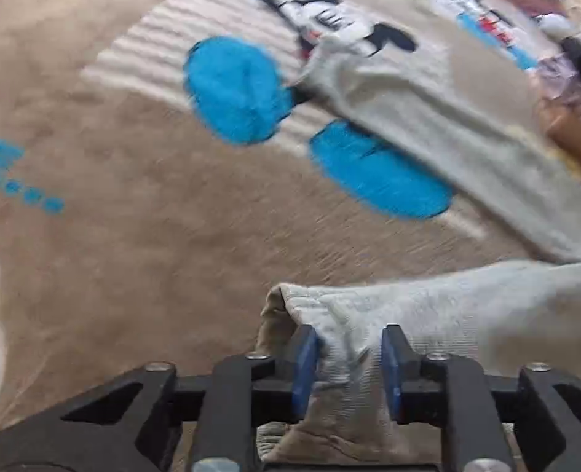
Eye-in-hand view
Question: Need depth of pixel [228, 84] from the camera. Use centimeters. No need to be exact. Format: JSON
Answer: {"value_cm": 31}

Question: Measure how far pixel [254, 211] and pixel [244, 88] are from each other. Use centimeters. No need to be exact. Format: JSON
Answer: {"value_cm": 11}

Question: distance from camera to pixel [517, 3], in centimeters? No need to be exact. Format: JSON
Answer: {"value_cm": 109}

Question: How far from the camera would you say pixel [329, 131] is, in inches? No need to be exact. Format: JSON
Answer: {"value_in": 13}

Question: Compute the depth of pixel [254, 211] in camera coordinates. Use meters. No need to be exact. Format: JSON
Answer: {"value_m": 0.25}

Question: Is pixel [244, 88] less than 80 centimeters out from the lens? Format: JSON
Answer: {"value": true}

